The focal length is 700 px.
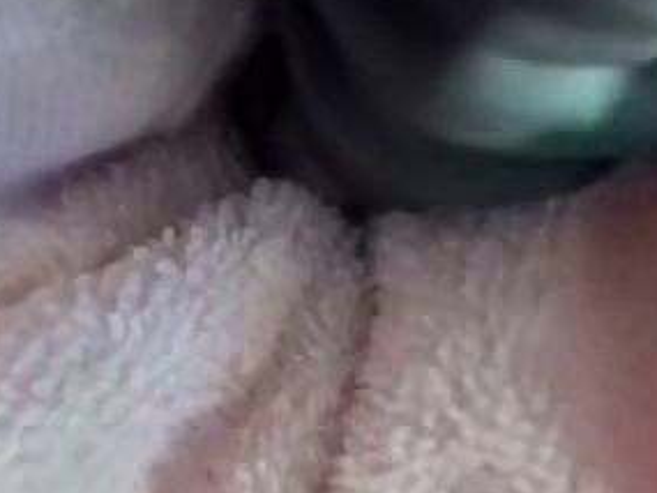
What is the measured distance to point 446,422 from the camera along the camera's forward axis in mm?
71

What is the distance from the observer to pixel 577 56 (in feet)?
0.22

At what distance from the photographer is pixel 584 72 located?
6.9 centimetres

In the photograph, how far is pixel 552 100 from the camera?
71mm

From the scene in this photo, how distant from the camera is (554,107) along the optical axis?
0.07 m
